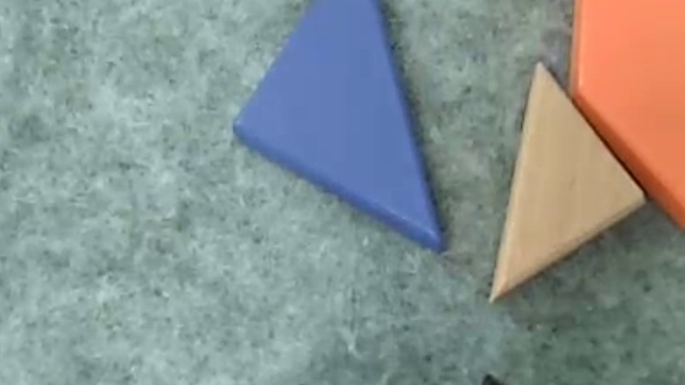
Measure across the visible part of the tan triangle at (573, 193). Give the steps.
Real span ≈ 2.4 cm
Opposite edges: (513, 182), (639, 206)
Span in the image = √((639 - 513)² + (206 - 182)²) = 128 px
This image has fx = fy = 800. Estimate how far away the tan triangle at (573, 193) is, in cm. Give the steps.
Depth = focal length · real span / span in the image = 800 · 2.4 / 128 = 15.0 cm
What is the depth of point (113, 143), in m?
0.164
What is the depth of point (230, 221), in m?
0.161
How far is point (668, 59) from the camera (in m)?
0.161
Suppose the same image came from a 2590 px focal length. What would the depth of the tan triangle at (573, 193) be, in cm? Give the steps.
Depth = focal length · real span / span in the image = 2590 · 2.4 / 128 = 48.6 cm
